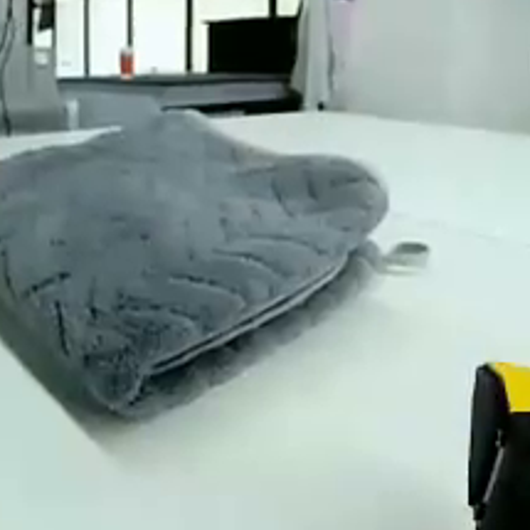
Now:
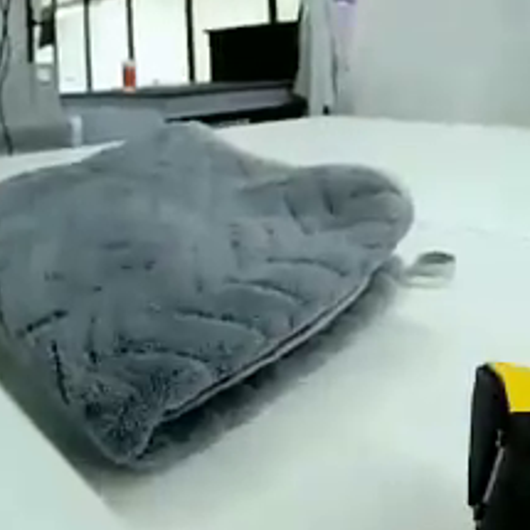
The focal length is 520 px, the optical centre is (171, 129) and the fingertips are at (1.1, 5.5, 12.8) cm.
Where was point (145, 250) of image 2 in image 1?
[140, 223]
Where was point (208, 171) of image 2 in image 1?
[202, 156]
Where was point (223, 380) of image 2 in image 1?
[208, 340]
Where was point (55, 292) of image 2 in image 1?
[59, 256]
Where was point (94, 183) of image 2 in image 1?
[95, 163]
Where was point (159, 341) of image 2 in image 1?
[153, 300]
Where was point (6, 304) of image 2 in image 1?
[12, 267]
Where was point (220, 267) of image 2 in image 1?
[209, 240]
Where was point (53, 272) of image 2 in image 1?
[57, 239]
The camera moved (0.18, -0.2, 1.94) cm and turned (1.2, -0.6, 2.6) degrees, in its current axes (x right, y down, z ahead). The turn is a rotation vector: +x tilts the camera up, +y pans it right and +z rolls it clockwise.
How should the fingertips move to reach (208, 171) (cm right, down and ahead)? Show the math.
Same point in image 1: (202, 156)
Lens distortion: small
With the camera's turn undone = (202, 156) rotated by (-1.2, 0.6, -2.6) degrees = (209, 165)
Disparity in y = 165 - 171 = -6 px, too small to triangulate
Estimated depth ≈ 25.8 cm
Right of the camera = (x - centre x) * depth / focal length = (208 - 171) * 25.8 / 520 = 1.8 cm
Down from the camera = (y - centre y) * depth / focal length = (171 - 129) * 25.8 / 520 = 2.1 cm
Offset = (right, down, depth) - fingertips = (1.8, 2.1, 25.8) - (1.1, 5.5, 12.8) = (0.7, -3.4, 13.0) cm
Is that point where the fingertips would close? no
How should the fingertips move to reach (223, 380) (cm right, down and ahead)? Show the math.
Same point in image 1: (208, 340)
Lens distortion: too large to triangulate
Estimated depth ≈ 14.4 cm
Right of the camera ≈ 1.6 cm
Down from the camera ≈ 7.6 cm
Offset = (right, down, depth) - fingertips = (1.6, 7.6, 14.4) - (1.1, 5.5, 12.8) = (0.5, 2.1, 1.6) cm
Is that point where the fingertips would close? no
